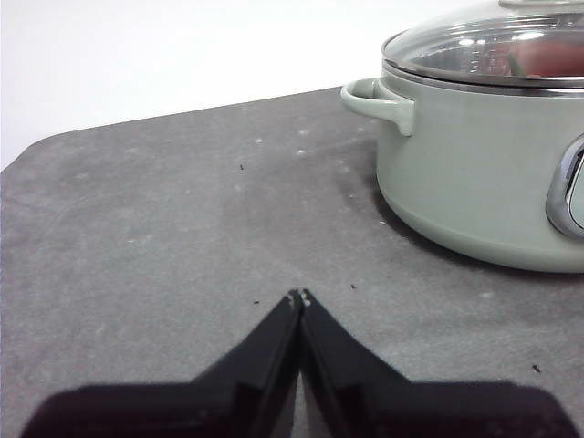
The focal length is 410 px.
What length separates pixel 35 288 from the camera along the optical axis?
353mm

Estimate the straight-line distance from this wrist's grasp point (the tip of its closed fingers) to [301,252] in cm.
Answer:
22.2

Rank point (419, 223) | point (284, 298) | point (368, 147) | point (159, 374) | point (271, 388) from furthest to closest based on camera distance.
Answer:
point (368, 147), point (419, 223), point (159, 374), point (284, 298), point (271, 388)

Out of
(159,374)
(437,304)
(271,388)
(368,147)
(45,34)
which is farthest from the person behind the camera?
(45,34)

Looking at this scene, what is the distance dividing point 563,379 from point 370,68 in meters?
0.667

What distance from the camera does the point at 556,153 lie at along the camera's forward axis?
23.3cm

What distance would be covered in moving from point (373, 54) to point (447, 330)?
0.629 metres

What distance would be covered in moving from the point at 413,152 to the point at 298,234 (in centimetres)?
13.1

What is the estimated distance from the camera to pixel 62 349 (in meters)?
0.292

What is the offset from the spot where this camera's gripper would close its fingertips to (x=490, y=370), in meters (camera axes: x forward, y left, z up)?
(0.106, -0.110, -0.060)

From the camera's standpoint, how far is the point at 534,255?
0.886 feet

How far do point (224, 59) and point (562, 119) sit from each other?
0.609 m

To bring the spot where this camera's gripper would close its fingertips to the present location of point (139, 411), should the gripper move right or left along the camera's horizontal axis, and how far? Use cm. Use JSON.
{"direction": "left", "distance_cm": 2.0}

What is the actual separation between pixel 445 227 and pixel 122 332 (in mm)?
244

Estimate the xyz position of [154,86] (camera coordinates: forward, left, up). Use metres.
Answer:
(0.721, 0.249, 0.231)

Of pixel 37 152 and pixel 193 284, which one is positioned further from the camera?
pixel 37 152

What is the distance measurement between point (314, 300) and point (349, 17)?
715 mm

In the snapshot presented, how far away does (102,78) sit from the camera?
70.0 cm

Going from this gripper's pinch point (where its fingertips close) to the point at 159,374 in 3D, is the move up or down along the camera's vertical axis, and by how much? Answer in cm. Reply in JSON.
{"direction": "down", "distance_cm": 7.2}

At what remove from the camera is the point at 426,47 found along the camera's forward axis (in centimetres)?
37.6

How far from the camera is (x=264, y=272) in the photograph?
33.8cm

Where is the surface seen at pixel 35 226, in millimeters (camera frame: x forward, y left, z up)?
(448, 283, -8)

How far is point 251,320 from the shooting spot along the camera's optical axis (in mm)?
295

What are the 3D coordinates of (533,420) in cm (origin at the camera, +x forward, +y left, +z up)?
(5.2, -2.9, -2.5)

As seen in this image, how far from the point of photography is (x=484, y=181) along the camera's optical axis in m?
0.263

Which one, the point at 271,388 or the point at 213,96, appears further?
the point at 213,96

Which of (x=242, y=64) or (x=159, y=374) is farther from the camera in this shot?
(x=242, y=64)
